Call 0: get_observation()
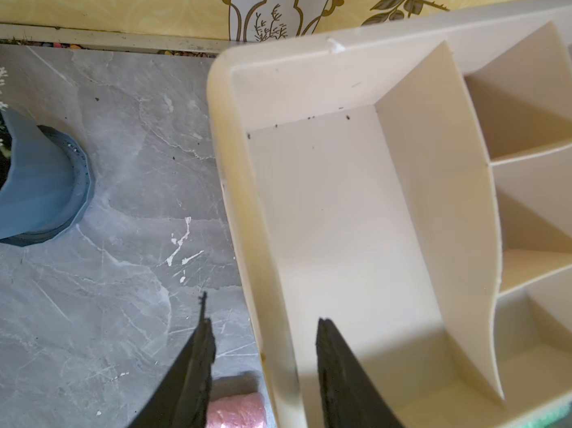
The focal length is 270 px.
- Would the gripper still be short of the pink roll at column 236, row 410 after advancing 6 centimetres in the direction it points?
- yes
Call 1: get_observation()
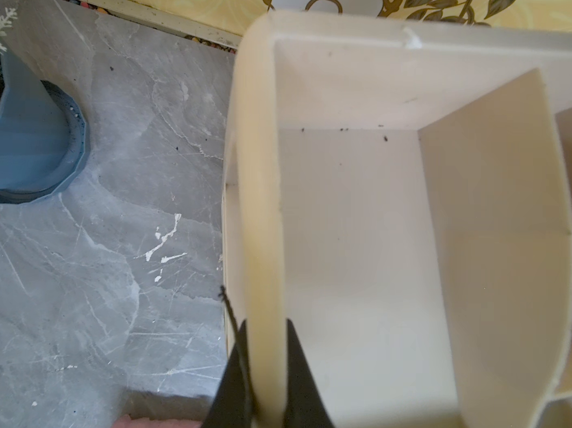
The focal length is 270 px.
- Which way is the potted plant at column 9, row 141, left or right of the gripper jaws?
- left
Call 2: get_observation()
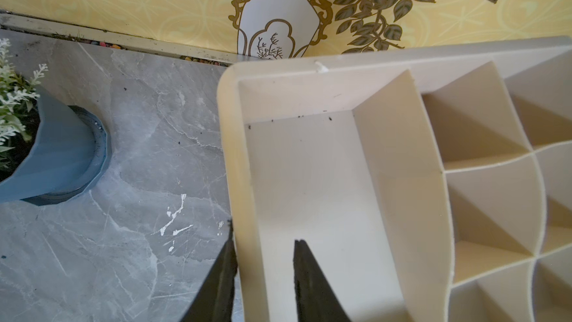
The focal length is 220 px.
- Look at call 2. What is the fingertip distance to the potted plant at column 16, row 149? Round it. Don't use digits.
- twenty-five centimetres
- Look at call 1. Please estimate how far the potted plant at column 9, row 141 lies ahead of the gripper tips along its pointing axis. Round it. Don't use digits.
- fourteen centimetres
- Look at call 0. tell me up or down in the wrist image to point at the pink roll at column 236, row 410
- down
